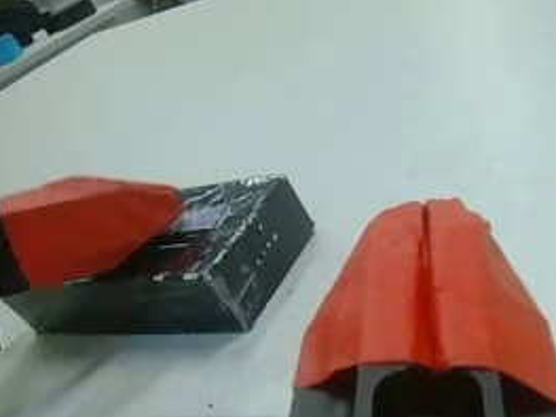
Let me know the depth of the spot at (106, 295). Round it.
=> That's 24 centimetres.
Let me know the depth of the spot at (121, 299). Round it.
=> That's 23 centimetres.
Let me know the depth of the spot at (252, 210). Round it.
=> That's 22 centimetres.
Let me know the depth of the spot at (212, 98). Round it.
=> That's 47 centimetres.
